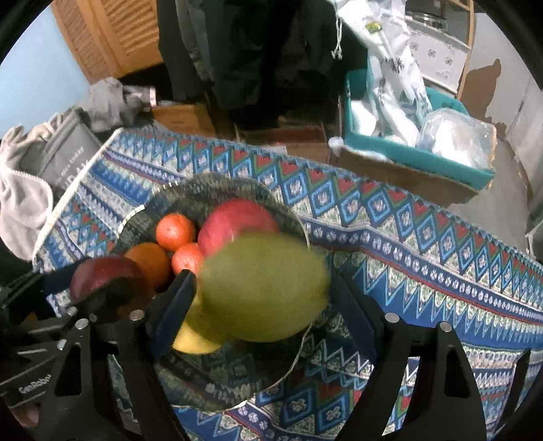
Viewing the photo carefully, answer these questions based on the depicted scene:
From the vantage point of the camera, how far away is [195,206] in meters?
0.25

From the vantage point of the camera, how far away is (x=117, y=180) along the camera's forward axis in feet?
1.08

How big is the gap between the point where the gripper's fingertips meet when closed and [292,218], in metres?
0.07

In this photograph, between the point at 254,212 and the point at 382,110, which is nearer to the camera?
the point at 254,212

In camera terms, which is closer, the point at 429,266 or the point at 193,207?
the point at 429,266

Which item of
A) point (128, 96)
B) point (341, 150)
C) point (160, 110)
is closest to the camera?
point (341, 150)

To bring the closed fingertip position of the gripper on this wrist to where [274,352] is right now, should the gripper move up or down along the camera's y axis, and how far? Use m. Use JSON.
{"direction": "down", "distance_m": 0.088}

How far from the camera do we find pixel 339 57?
0.893ft

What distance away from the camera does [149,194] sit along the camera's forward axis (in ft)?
0.97

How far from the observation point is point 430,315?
0.491 feet

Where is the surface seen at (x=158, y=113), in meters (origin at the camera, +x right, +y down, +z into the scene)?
(-0.445, -0.458, 0.739)

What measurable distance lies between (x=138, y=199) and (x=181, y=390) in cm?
28.2

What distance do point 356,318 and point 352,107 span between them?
44.7 centimetres

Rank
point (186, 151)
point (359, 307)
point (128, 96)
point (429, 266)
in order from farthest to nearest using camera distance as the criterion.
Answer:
point (128, 96) → point (186, 151) → point (429, 266) → point (359, 307)

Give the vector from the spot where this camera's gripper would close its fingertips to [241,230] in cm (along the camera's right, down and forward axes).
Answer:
(-1.7, -2.8, 3.2)

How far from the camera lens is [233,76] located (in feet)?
1.19

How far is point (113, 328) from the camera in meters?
0.06

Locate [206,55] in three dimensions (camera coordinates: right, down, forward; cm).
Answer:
(-12.4, -36.2, 34.5)

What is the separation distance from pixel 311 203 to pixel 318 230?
3.3 centimetres

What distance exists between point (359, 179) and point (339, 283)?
0.551ft

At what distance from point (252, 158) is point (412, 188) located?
0.33 m

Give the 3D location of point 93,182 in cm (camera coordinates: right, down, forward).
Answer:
(-34.9, -7.6, 32.5)

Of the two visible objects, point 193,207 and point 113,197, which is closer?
point 193,207

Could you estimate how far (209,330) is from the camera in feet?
0.47

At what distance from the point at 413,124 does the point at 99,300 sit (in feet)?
1.65

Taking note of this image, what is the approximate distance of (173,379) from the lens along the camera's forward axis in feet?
0.55

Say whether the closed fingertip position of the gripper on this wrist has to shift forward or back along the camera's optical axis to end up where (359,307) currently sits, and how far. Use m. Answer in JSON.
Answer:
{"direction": "back", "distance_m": 0.054}
